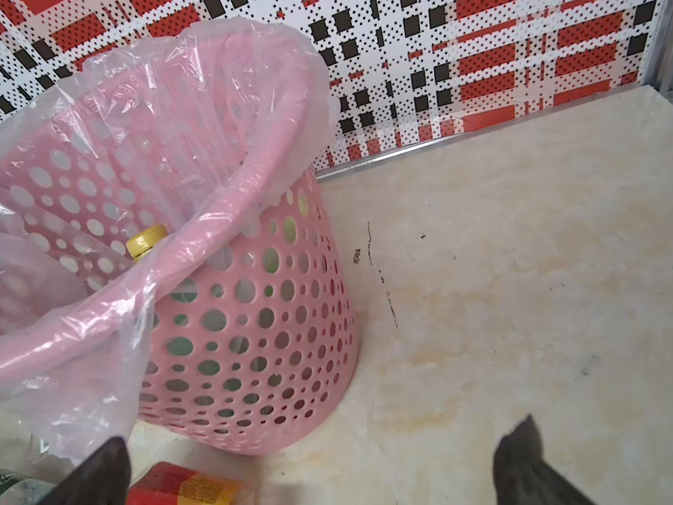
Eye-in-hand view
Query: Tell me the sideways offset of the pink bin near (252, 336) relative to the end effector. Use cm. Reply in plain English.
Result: To be in line with the pink bin near (252, 336), the fingertips should slide 3.2 centimeters left.
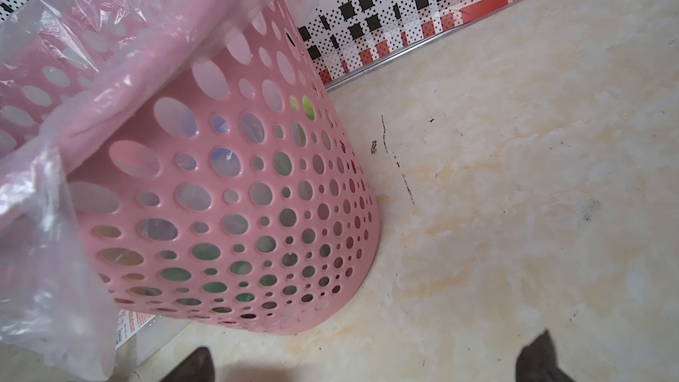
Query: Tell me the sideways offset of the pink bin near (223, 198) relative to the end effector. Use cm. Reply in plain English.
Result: To be in line with the pink bin near (223, 198), the fingertips should slide 6.9 centimeters left.
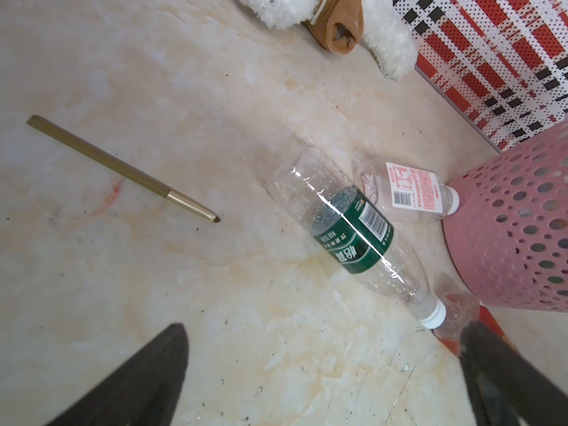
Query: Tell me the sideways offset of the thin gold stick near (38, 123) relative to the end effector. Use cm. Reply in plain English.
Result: To be in line with the thin gold stick near (38, 123), the fingertips should slide 20.2 centimeters left.
